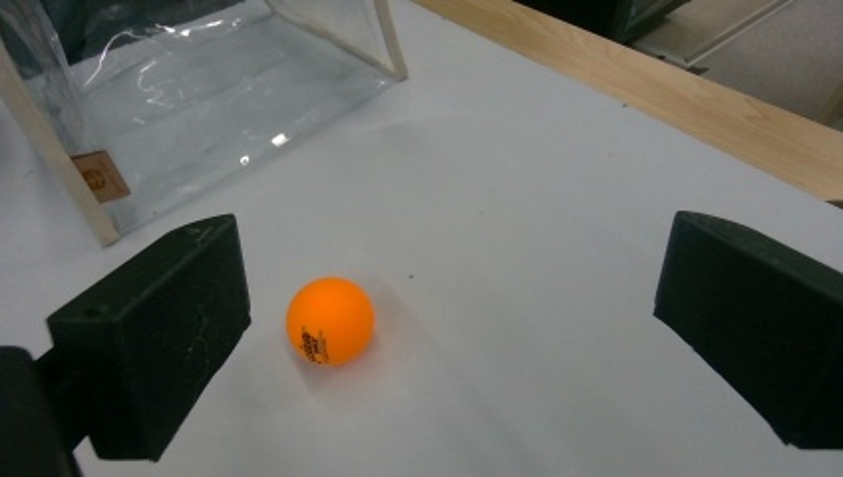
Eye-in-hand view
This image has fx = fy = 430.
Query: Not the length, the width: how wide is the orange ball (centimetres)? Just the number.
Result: 3.8
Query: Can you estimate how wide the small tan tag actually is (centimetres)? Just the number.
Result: 1.8
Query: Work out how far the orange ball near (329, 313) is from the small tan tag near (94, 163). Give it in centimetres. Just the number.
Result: 17.3
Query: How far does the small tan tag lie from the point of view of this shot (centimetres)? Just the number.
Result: 24.2
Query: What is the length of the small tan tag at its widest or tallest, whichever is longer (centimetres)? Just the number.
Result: 3.0
